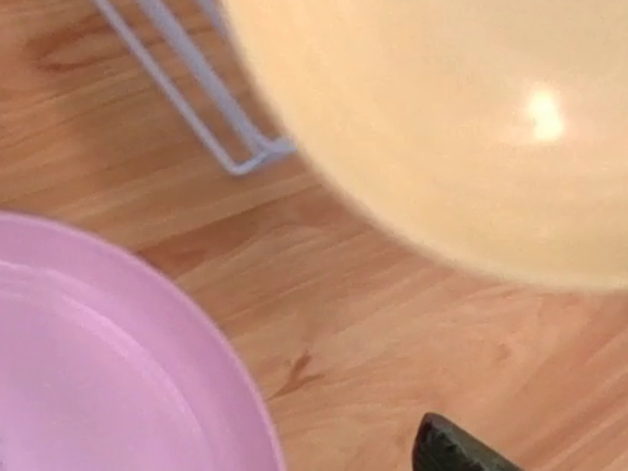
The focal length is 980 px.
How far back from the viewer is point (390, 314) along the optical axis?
16.82 inches

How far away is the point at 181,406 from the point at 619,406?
23.8 centimetres

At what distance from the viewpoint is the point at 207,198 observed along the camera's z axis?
0.399 meters

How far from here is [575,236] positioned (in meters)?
0.247

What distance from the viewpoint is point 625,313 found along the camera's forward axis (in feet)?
1.670

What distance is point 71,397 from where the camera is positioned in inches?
12.79

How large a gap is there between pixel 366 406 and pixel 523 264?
0.179 metres

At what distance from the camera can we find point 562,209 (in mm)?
249

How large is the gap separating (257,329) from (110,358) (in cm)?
7.2

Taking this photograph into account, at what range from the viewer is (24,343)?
321 millimetres

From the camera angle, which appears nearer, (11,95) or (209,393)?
(209,393)

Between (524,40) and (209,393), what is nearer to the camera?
(524,40)

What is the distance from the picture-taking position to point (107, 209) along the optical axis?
0.372 metres

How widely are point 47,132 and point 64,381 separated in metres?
0.102

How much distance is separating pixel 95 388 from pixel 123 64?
0.465 ft

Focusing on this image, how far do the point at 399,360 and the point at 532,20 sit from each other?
0.204m

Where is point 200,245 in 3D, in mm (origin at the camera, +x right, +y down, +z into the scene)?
(-46, 4, 389)

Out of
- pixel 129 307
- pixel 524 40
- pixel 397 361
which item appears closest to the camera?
pixel 524 40

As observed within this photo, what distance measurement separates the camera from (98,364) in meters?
0.332

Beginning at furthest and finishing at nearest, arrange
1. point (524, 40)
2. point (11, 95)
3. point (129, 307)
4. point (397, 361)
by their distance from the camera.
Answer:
point (397, 361) > point (11, 95) > point (129, 307) > point (524, 40)

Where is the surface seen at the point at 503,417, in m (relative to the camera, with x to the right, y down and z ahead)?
(0.082, 0.081, 0.440)

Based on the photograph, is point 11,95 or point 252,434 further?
point 11,95

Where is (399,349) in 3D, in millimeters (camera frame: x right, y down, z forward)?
(35, 49, 424)
